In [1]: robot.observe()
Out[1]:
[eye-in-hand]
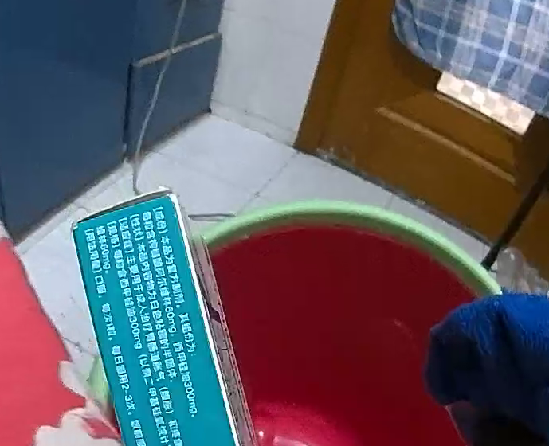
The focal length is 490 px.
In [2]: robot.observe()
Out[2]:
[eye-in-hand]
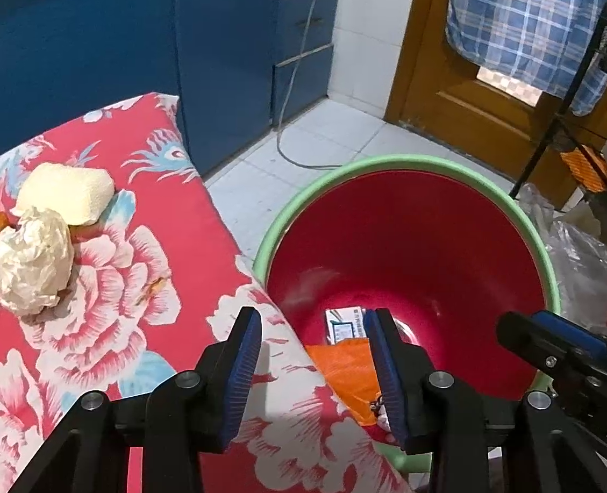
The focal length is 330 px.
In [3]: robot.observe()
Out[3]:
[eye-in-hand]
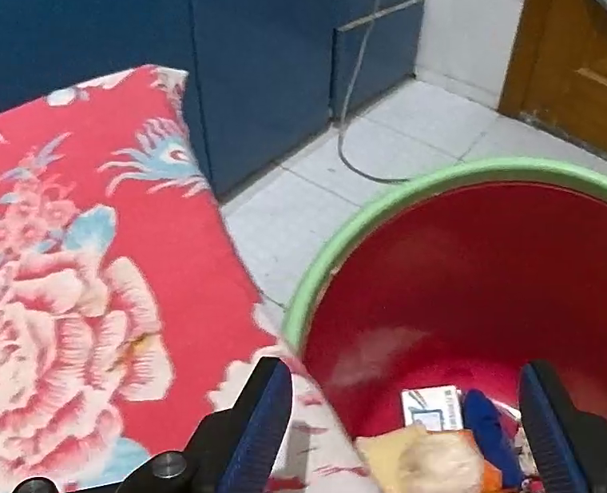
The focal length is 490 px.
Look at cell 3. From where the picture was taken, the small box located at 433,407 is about 41.3 centimetres away.
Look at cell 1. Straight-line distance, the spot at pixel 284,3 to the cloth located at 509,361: 126.9 centimetres.
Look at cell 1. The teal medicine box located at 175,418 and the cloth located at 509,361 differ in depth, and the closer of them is the teal medicine box.
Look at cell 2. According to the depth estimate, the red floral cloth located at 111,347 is 15.0 centimetres from the camera.
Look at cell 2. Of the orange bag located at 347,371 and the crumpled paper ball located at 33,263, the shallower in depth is the crumpled paper ball.
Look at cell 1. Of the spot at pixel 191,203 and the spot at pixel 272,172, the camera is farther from the spot at pixel 272,172.
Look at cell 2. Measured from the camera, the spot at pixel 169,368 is 14.8 centimetres away.
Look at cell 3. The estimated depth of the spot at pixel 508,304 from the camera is 35.1 centimetres.
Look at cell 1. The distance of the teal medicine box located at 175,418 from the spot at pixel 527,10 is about 119.3 centimetres.
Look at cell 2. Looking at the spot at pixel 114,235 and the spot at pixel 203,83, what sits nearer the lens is the spot at pixel 114,235.
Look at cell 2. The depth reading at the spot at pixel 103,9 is 41.1 centimetres.
